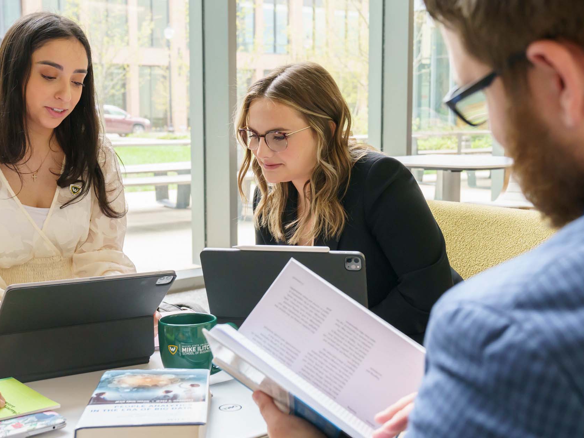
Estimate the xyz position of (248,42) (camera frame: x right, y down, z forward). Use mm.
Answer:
(-270, -1098, 3957)

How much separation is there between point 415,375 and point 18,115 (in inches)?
59.0

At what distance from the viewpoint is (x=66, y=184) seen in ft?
6.42

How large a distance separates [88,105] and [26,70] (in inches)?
10.0

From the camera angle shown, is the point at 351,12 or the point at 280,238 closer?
the point at 280,238

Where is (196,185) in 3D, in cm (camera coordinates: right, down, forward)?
(-58, -21, 387)

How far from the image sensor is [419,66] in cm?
478

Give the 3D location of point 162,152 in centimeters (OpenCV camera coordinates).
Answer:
(-79, -40, 386)

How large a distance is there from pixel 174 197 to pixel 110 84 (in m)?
0.77

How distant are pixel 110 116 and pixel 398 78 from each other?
2119mm

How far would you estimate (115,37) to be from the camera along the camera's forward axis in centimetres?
361

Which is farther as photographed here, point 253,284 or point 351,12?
point 351,12

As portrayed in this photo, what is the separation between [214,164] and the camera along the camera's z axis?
3.75 metres

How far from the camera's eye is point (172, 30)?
148 inches

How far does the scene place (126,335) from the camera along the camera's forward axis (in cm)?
130

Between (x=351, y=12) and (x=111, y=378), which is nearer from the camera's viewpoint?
(x=111, y=378)

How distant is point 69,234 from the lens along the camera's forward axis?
1.95 m

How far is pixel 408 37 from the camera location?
452 cm

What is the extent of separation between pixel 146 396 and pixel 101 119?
142 centimetres

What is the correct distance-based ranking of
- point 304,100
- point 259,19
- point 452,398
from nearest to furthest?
point 452,398 → point 304,100 → point 259,19

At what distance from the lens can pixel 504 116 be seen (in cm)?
57

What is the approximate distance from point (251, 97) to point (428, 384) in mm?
1565

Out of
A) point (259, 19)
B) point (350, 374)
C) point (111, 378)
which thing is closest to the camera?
point (350, 374)
